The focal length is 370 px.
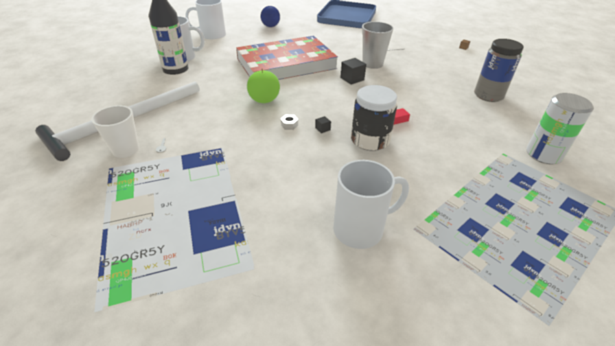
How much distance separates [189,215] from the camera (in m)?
0.600

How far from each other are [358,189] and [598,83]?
2.704 feet

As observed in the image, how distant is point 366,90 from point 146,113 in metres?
0.489

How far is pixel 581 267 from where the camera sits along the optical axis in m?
0.535

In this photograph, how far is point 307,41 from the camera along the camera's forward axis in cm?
105.7

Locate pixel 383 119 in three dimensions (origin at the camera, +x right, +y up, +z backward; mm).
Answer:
(140, 98, -682)

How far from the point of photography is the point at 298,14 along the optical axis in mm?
1332

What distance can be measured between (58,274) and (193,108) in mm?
449

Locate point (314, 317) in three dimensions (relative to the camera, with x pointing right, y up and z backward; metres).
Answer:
(0.009, -0.185, -0.473)

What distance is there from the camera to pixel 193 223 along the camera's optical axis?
23.12 inches

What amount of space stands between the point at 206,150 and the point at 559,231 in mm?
630

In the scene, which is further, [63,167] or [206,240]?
[63,167]

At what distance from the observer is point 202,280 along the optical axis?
1.675 feet

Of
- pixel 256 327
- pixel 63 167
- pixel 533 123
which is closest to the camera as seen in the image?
pixel 256 327

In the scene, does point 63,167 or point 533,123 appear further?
point 533,123

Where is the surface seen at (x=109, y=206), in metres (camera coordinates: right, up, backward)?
(-0.328, -0.055, -0.613)

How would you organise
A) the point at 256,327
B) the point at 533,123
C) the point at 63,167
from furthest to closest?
1. the point at 533,123
2. the point at 63,167
3. the point at 256,327

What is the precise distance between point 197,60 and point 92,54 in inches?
12.09

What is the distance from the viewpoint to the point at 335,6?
4.566 ft

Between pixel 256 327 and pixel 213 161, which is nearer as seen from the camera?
pixel 256 327

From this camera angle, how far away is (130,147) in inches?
27.58

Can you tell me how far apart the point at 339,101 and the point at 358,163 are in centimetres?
36.8

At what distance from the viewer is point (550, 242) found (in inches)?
22.37
